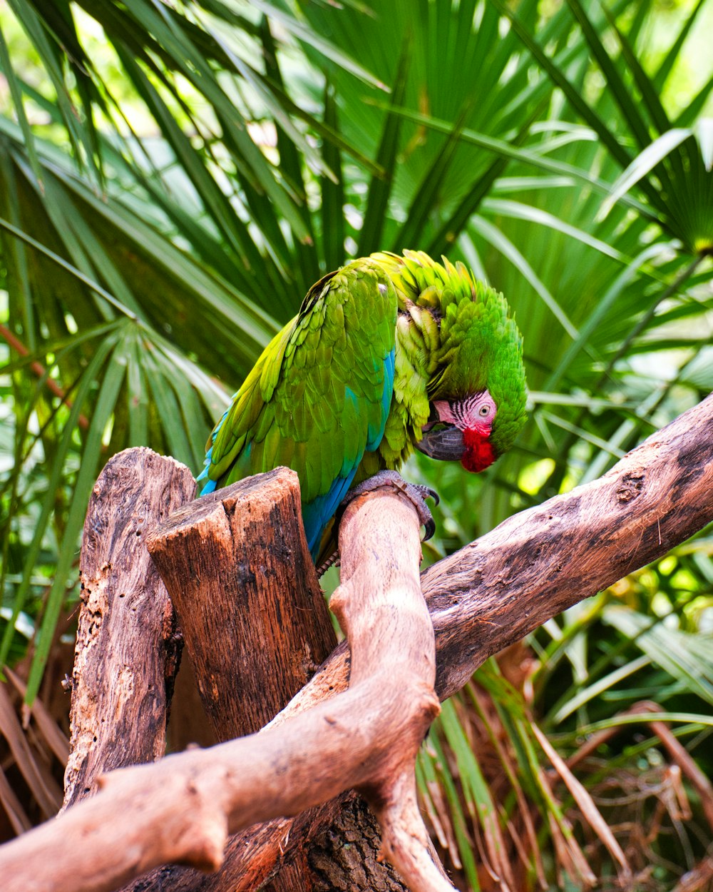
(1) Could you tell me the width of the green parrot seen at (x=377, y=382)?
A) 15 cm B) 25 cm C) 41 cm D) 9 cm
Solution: A
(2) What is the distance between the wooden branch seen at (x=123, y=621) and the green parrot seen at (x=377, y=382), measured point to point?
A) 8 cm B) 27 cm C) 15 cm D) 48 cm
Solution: B
